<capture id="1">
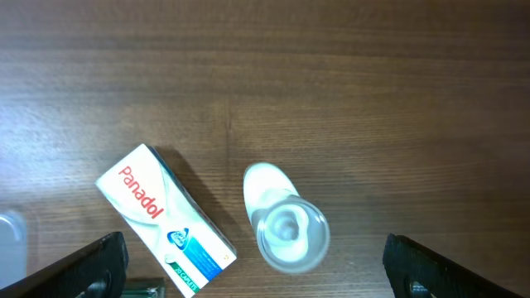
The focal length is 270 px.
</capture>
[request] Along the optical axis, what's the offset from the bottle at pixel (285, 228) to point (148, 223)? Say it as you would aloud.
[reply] ninety-nine millimetres
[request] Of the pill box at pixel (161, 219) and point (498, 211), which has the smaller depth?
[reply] the pill box at pixel (161, 219)
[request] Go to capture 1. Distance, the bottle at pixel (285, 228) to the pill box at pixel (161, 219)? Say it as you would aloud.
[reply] one hundred thirty-five millimetres
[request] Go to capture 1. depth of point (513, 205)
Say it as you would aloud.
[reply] two hundred sixty-nine millimetres
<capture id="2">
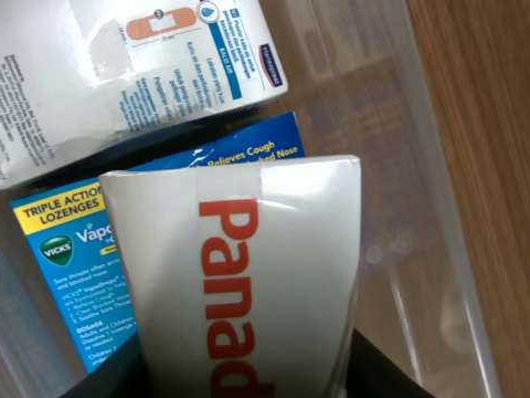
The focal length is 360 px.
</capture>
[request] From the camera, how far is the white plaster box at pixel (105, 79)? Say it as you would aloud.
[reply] one hundred eighteen millimetres
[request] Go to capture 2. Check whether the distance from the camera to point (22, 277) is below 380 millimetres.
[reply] yes
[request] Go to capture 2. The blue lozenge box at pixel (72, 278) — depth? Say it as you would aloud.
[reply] one hundred twenty-nine millimetres
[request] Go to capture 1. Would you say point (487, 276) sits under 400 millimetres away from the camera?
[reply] yes
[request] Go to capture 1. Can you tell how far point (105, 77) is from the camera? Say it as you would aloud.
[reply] two hundred forty-one millimetres
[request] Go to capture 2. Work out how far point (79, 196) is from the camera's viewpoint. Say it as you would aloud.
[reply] one hundred twenty-seven millimetres
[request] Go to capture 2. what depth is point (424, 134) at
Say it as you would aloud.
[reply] two hundred seven millimetres
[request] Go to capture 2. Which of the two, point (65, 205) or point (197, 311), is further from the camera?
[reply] point (65, 205)
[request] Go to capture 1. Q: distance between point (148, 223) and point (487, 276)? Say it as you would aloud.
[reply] three hundred twenty millimetres
